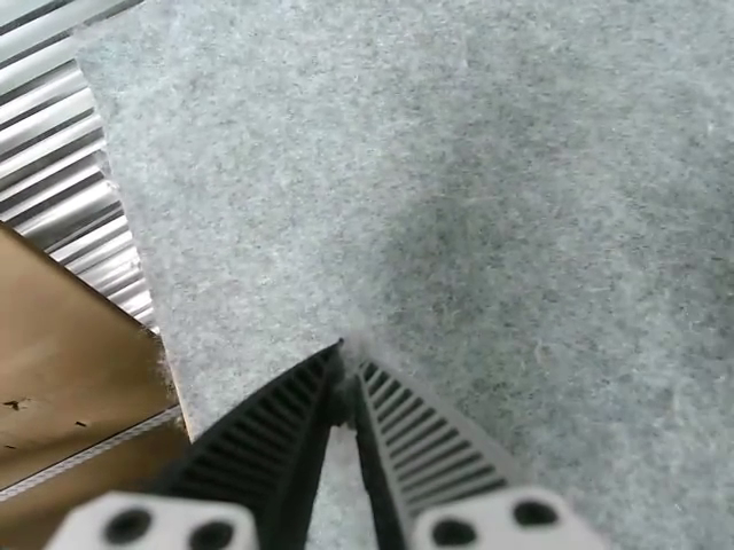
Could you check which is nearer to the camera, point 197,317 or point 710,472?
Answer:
Point 710,472 is closer to the camera.
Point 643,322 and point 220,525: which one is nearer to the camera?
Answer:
Should be point 220,525.
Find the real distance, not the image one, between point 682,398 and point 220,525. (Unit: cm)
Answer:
It comes to 18.9 cm.
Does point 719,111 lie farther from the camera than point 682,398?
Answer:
yes
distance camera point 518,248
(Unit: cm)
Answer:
I'd say 23.6 cm.
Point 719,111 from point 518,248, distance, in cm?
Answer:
~11.6 cm
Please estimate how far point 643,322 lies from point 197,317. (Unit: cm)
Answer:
That's roughly 20.1 cm.
